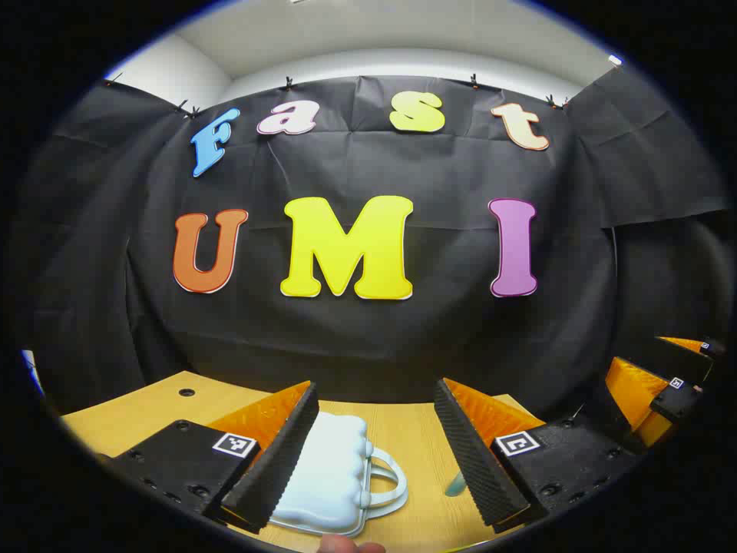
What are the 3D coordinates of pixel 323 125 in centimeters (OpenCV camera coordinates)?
(-15.3, -55.1, 63.5)

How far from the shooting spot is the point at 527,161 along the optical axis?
0.60m

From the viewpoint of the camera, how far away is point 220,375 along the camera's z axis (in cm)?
61.2

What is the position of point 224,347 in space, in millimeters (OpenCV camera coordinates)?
(-437, 239, 613)

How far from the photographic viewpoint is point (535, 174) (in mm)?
593

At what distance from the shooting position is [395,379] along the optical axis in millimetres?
616

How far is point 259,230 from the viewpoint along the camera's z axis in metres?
0.62

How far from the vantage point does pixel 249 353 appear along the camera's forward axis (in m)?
0.61

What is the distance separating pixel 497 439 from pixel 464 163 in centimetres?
77.7

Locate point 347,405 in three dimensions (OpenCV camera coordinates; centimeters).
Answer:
(-6.0, 38.1, 55.4)

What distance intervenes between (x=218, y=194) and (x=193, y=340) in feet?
1.74

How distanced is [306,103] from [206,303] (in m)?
0.82

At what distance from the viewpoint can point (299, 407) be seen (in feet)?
0.33

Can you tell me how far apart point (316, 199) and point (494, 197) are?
1.678 ft

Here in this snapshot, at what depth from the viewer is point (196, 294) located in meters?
0.61

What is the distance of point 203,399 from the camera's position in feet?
1.47

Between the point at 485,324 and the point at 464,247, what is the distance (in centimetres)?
25.2

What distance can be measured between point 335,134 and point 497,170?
52.3cm
